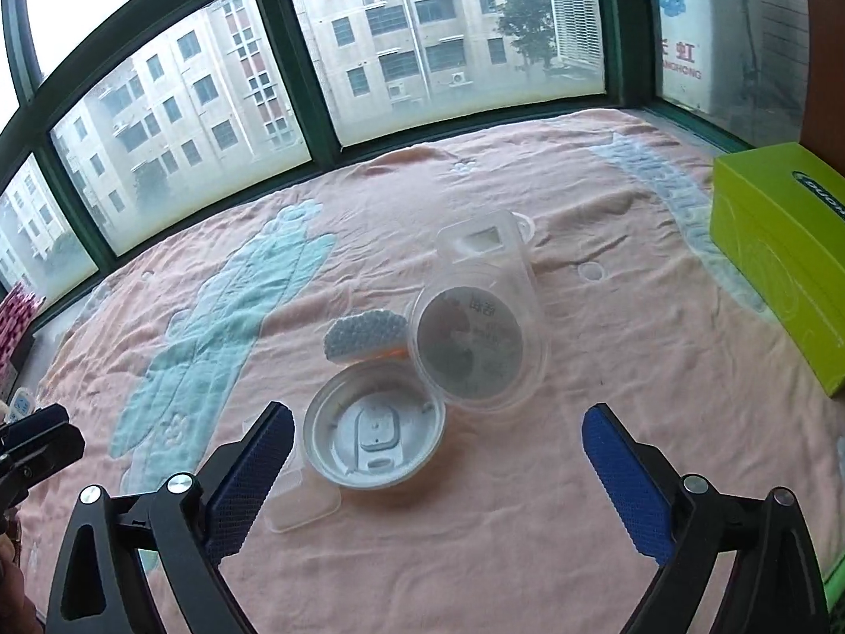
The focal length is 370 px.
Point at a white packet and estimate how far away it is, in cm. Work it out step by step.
Pixel: (364, 336)
Edge pixels: (323, 343), (408, 328)
Span in the image = √((408 − 323)² + (343 − 328)²) = 86 px
Actual span ≈ 5.4 cm
Distance from the camera = focal length × actual span ÷ span in the image = 370 × 5.4 ÷ 86 = 23.2 cm
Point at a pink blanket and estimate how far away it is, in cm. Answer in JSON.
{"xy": [495, 574], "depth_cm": 15.0}
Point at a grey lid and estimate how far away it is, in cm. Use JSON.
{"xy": [376, 443], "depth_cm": 21.7}
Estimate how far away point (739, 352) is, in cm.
19.7
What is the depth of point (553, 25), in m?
0.523
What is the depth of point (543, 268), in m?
0.307
